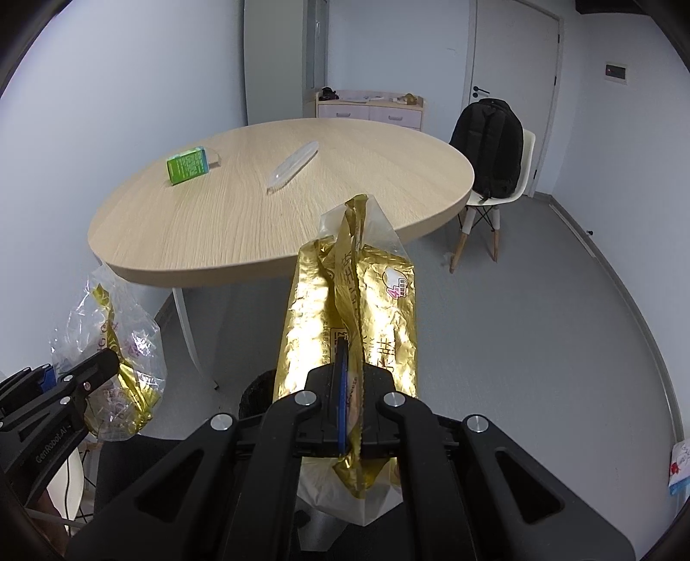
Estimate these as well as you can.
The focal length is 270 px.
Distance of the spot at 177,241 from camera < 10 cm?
No.
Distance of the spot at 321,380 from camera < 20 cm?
Yes.
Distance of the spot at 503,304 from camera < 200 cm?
Yes.
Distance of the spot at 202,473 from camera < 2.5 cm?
No.
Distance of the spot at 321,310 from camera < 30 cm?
Yes.
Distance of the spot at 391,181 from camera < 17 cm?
No.
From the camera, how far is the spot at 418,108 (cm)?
~157.2 cm.
